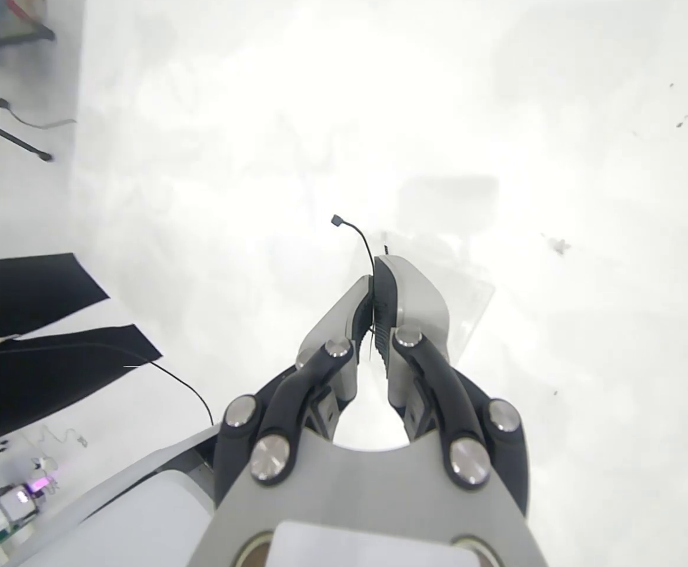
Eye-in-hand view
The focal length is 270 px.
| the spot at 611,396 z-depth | 6.2 inches |
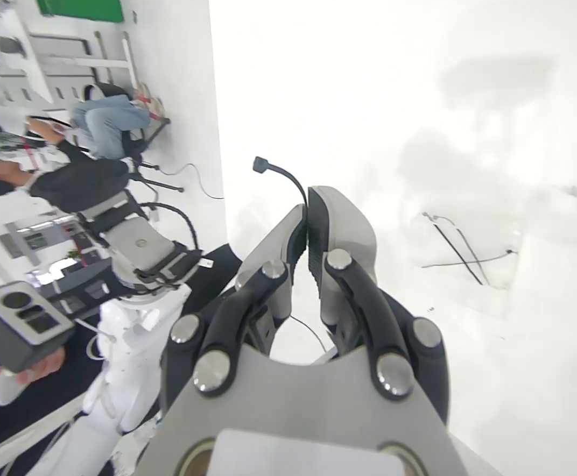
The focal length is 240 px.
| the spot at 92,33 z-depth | 86.2 inches |
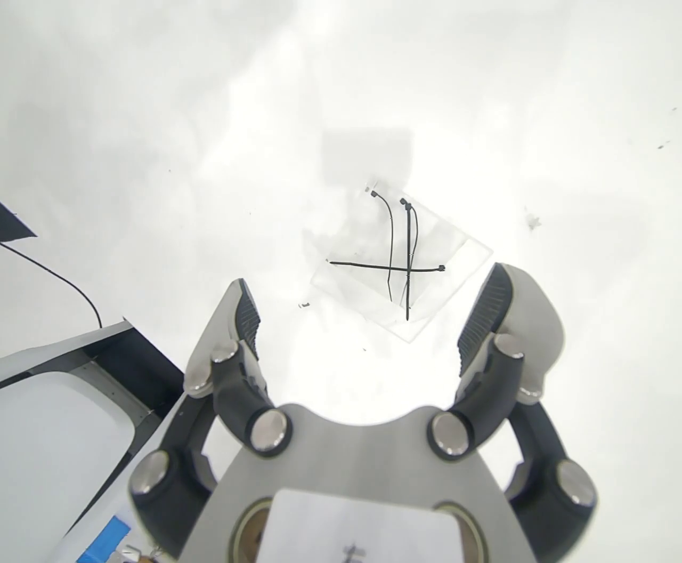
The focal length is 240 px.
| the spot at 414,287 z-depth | 8.2 inches |
